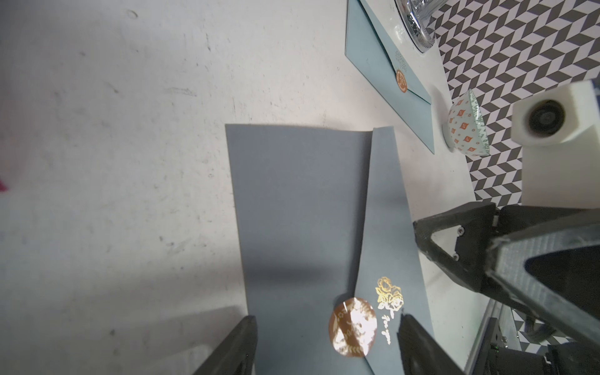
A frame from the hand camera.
**Which would a lidar pulse from the camera bounce back from later: the round brown wax seal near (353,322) or the envelope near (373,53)?**
the envelope

**If I widen the canvas only on the side where the envelope lies relative to the gripper, do I extend the left or right edge?**
right

**If the camera faces along -z, as in OpenGL, which would have the larger z coordinate, the round brown wax seal or the envelope?**
the round brown wax seal

